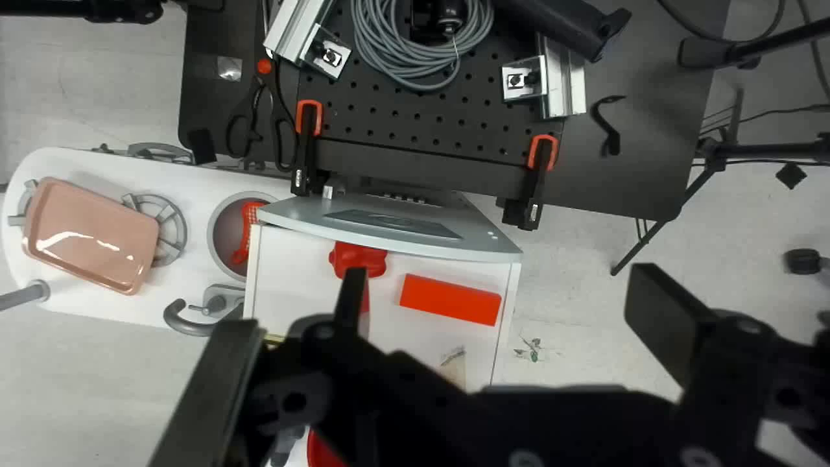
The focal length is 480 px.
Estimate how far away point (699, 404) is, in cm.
8.2
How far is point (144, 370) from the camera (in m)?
1.346
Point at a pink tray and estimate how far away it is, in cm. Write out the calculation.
Location: (91, 237)
Endpoints: (27, 210), (153, 262)
Size in the image = √((153 − 27)² + (262 − 210)²) = 136 px
Physical size ≈ 22.1 cm
Depth = focal length × physical size / size in the image = 480 × 22.1 / 136 = 78.0 cm
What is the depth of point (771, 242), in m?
1.289
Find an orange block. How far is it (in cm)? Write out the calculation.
Location: (451, 299)
Endpoints: (401, 289), (499, 311)
Size in the image = √((499 − 401)² + (311 − 289)²) = 100 px
Physical size ≈ 9.2 cm
Depth = focal length × physical size / size in the image = 480 × 9.2 / 100 = 44.2 cm
